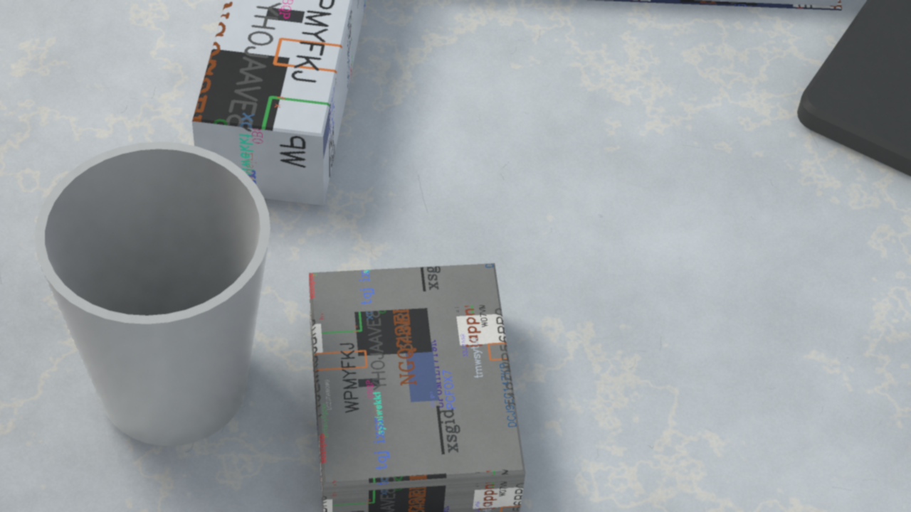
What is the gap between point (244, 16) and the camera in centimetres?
66.3

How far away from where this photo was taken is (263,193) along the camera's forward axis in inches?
25.91

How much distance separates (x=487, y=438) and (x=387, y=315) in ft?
0.186

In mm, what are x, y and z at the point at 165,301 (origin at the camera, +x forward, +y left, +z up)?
(612, 98, -15)

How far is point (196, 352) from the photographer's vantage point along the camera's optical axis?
54.6 centimetres

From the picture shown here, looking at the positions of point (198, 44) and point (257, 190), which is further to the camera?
point (198, 44)

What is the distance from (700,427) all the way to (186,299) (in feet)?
0.584

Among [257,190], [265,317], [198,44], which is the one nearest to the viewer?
[257,190]

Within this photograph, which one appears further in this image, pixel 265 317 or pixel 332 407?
pixel 265 317

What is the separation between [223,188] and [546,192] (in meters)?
0.147

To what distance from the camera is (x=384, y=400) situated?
576 mm

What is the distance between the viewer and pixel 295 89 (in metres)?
0.642

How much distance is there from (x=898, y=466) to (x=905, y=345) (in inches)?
1.99

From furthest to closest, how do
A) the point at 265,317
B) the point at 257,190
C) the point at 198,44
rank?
the point at 198,44, the point at 265,317, the point at 257,190

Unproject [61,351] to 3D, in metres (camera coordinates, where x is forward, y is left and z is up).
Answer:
(0.616, 0.134, -0.032)

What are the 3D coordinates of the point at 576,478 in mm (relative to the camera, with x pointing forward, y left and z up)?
(596, -40, -73)

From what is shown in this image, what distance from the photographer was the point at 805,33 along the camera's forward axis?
0.728 metres

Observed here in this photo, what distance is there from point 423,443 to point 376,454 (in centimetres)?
1.5

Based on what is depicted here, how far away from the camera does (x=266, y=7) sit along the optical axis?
66.7 centimetres

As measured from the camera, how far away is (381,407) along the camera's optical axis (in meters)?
0.575

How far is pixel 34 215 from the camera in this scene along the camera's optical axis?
2.139 feet

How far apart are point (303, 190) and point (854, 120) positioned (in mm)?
209
